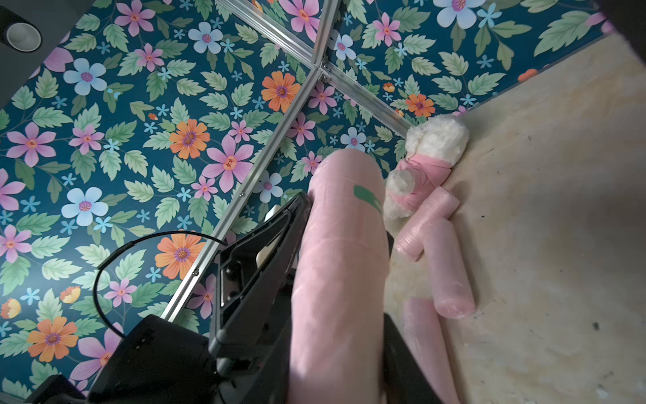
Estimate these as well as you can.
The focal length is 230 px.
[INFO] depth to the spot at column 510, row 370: 8.9 in
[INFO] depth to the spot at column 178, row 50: 24.4 in
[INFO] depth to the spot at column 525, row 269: 10.3 in
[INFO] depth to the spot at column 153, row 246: 23.1 in
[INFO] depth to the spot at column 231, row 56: 25.5 in
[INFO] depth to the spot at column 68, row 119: 21.9 in
